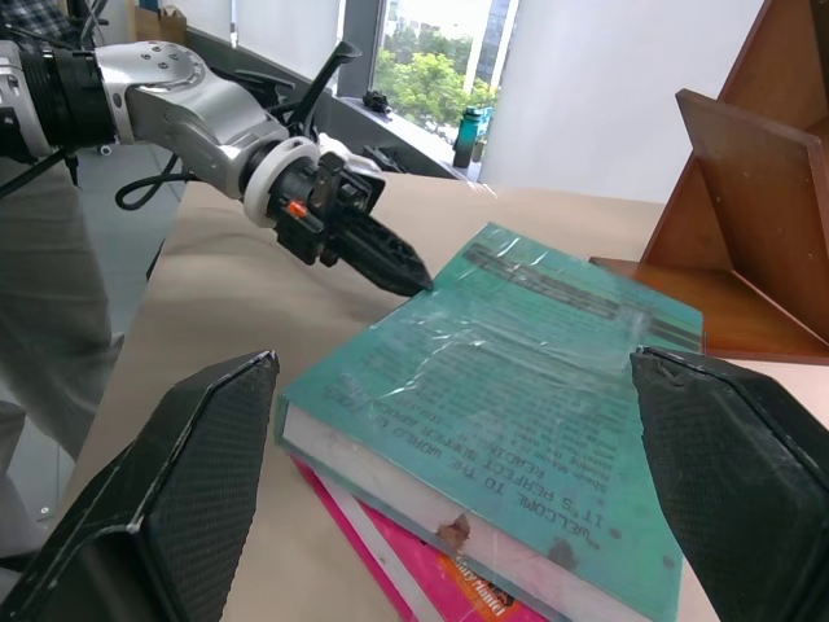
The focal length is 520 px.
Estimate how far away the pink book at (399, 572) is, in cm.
19.5
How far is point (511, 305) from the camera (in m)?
0.32
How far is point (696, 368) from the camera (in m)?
0.08
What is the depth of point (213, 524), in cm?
7.1
